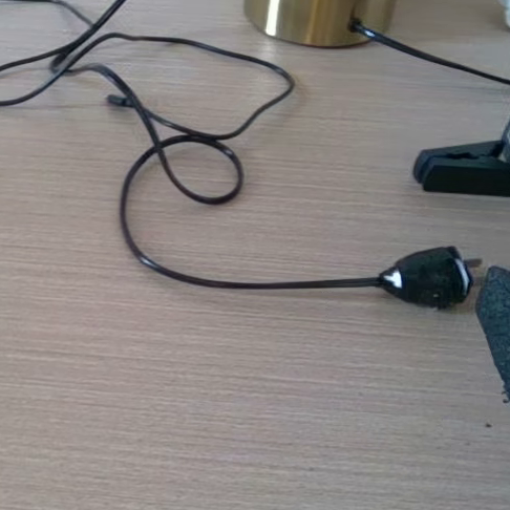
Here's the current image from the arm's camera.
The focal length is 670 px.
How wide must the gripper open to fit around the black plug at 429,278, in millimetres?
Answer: 27 millimetres.
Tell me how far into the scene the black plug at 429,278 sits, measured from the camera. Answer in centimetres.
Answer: 33 centimetres.
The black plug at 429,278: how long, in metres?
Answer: 0.04 metres.
